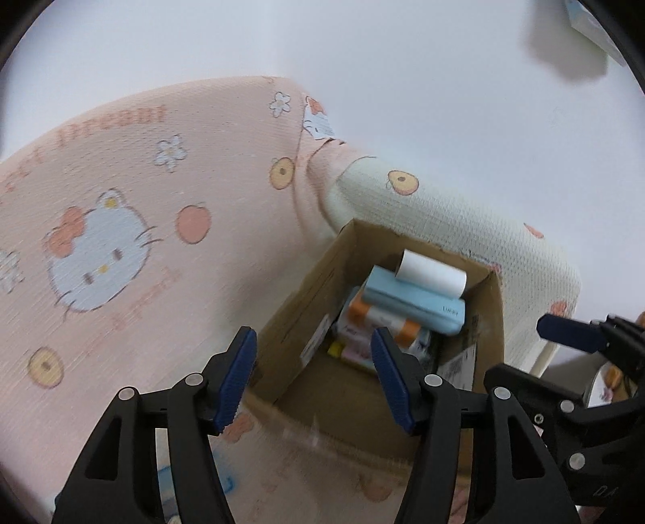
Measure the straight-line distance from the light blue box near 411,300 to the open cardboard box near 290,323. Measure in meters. 0.158 m
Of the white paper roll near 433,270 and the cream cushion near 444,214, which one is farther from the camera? The cream cushion is more distant.
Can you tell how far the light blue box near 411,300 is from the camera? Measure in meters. The light blue box near 411,300 sits about 0.309 m away.
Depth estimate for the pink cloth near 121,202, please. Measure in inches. Approximately 10.6 in.
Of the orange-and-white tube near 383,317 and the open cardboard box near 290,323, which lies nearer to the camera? The open cardboard box is closer to the camera.
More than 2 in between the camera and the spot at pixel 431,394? Yes.
